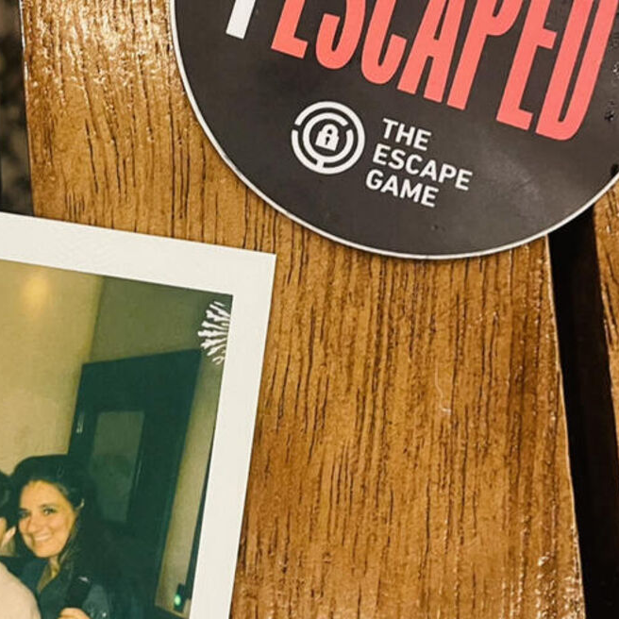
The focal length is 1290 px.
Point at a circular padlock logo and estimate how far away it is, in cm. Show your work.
Location: (328, 138)
Edge pixels: (293, 126), (362, 149)
Apparent size = √((362 - 293)² + (149 - 126)²) = 73 px
True size ≈ 1.1 cm
Depth = focal length × true size / apparent size = 1290 × 1.1 / 73 = 19.4 cm
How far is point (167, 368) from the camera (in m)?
0.188
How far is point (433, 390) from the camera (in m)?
0.192
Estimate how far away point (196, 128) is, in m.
0.191
